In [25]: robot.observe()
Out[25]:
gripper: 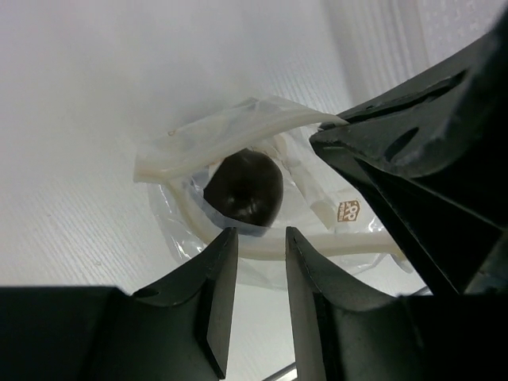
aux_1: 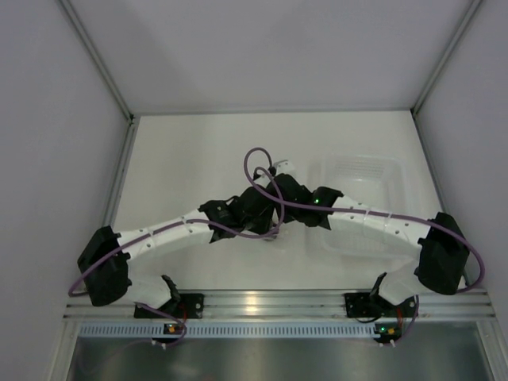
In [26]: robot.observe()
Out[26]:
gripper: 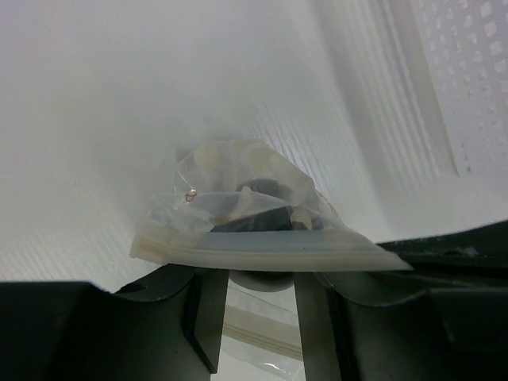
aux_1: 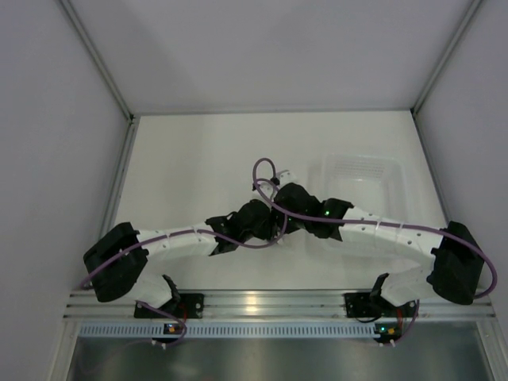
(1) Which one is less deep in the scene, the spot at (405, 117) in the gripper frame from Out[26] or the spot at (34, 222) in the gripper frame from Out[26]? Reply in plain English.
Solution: It looks like the spot at (34, 222) in the gripper frame from Out[26] is nearer.
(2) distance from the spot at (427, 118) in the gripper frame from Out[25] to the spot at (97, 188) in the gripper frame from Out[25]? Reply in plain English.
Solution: About 0.228 metres, straight-line.
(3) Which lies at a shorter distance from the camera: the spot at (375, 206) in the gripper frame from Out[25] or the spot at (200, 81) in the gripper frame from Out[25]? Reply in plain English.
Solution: Pretty sure it's the spot at (375, 206) in the gripper frame from Out[25].
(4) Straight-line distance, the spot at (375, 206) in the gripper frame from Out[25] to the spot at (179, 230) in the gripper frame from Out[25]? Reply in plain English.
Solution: About 0.172 metres.
